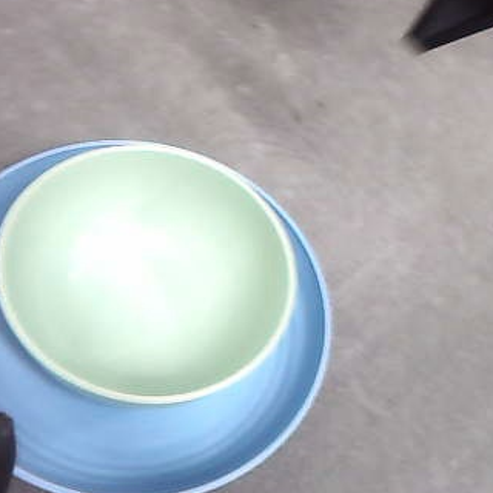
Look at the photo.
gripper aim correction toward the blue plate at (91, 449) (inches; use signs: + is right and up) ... [-3.4, -4.9]
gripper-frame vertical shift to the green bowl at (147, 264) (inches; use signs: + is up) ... -2.5
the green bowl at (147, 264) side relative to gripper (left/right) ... left
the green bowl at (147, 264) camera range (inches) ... 15.1
